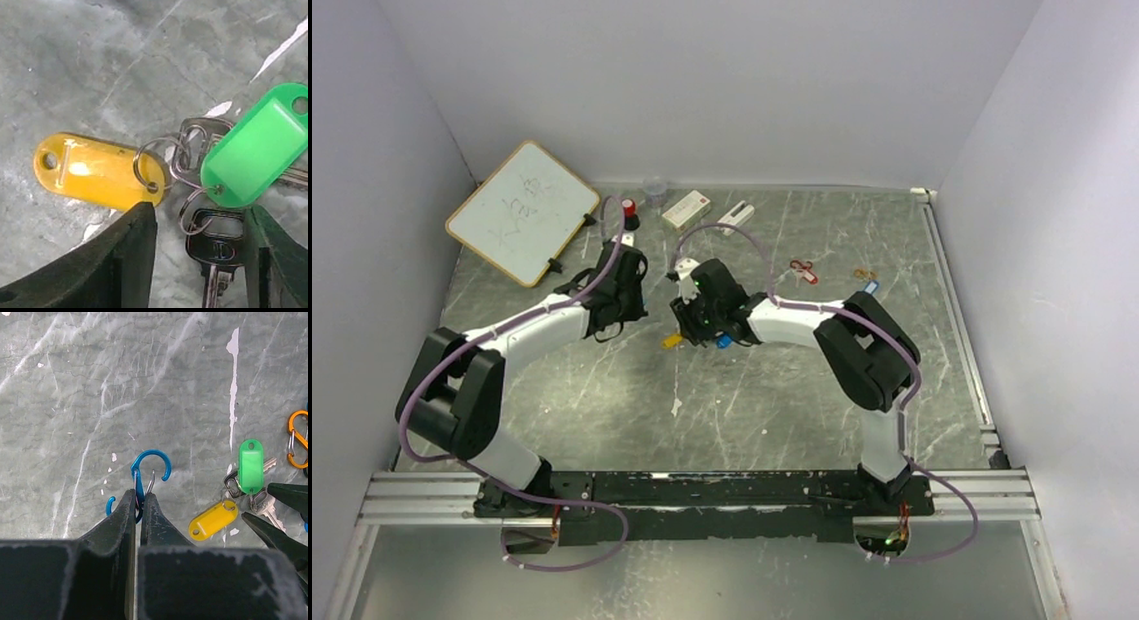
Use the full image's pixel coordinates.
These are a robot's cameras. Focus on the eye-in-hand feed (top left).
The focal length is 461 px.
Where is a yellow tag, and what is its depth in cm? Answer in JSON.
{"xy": [93, 173], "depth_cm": 16.1}
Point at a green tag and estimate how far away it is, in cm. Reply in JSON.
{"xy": [260, 146], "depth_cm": 15.3}
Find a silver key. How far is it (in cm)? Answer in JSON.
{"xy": [214, 271], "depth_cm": 16.2}
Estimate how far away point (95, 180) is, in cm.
16.1
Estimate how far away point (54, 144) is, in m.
0.16
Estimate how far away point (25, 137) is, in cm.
16.6
